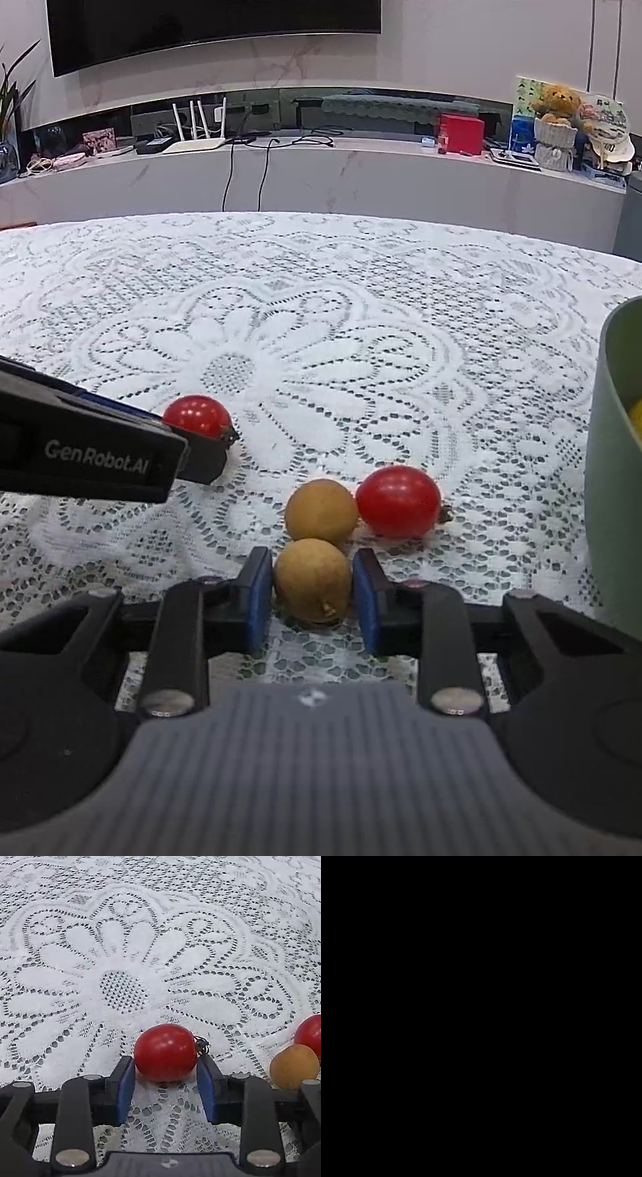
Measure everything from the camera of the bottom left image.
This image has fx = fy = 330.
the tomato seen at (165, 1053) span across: 2.9 centimetres.
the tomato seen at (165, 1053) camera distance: 14.7 centimetres.
